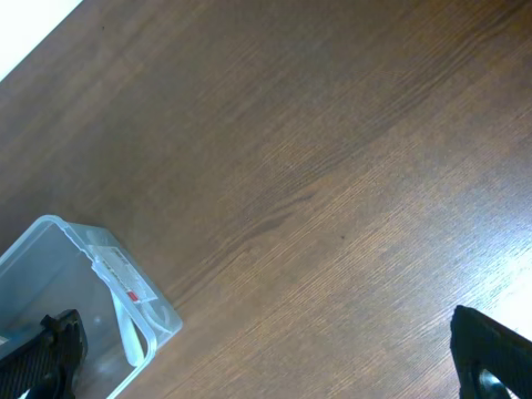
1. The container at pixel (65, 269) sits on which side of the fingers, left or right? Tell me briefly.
Hmm, left.
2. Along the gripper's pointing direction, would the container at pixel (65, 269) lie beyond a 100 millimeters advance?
yes
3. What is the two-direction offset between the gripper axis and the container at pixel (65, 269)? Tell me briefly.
It's 251 millimeters left and 205 millimeters down.
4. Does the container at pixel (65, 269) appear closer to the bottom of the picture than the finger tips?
No.
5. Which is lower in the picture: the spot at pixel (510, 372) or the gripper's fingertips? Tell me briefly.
The spot at pixel (510, 372) is lower in the picture.
